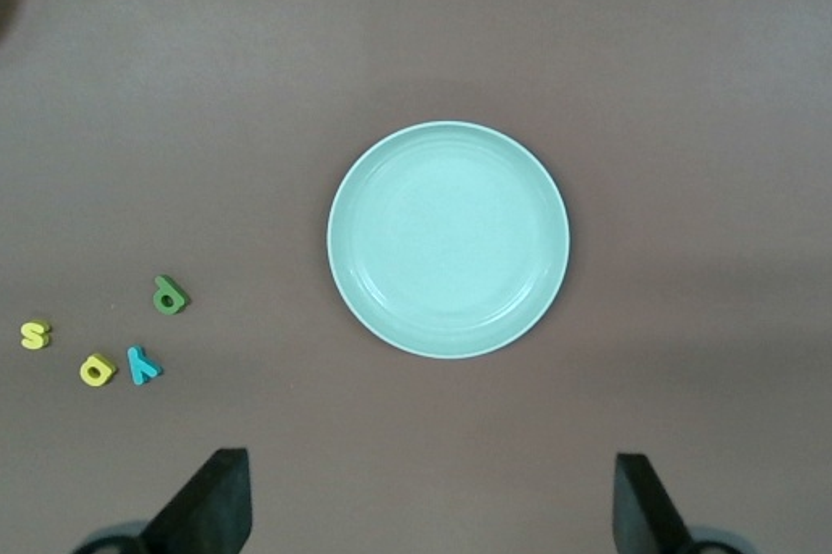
(1) the blue plate, width
[A] 19.7 cm
[B] 39.4 cm
[C] 9.9 cm
Solution: A
